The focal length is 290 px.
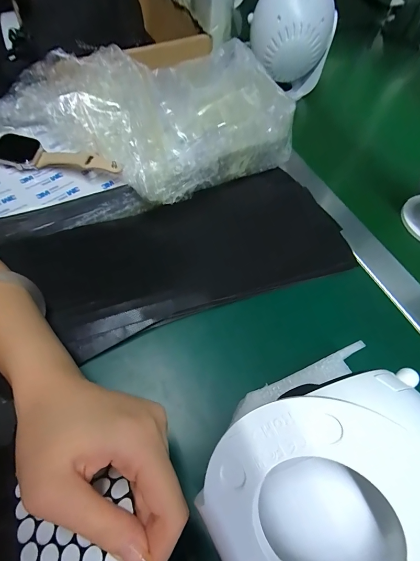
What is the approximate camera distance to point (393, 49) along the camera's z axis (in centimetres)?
73.9

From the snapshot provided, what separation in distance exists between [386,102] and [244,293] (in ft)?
2.402

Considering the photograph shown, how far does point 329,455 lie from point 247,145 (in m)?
0.323

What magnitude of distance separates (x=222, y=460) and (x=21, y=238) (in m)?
0.286

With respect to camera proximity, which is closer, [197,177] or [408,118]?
[197,177]

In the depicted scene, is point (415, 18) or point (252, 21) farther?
point (415, 18)

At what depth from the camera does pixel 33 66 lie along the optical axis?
1.018 feet

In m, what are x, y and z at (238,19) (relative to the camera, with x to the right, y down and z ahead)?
(0.060, -0.590, 0.770)

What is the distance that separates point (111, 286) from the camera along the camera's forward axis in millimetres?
333

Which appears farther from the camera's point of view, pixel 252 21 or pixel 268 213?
pixel 252 21

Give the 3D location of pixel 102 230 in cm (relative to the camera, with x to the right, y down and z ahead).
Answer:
(-11.7, -5.1, 31.9)

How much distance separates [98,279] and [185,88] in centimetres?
24.4

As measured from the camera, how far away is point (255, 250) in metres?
0.360

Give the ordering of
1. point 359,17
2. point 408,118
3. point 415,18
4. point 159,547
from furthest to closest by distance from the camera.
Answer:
point 359,17, point 408,118, point 415,18, point 159,547

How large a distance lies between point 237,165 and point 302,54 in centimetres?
22.2

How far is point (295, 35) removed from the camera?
0.429m

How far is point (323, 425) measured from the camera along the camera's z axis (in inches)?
3.79

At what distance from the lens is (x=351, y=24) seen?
4.862 ft

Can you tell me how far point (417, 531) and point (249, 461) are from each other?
53 mm

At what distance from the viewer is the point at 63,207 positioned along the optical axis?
11.39 inches

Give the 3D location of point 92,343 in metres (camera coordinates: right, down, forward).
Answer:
(-0.100, 0.055, 0.236)

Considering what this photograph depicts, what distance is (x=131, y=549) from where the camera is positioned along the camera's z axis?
0.334 feet

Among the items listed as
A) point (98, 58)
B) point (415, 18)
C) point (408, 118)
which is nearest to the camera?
point (98, 58)
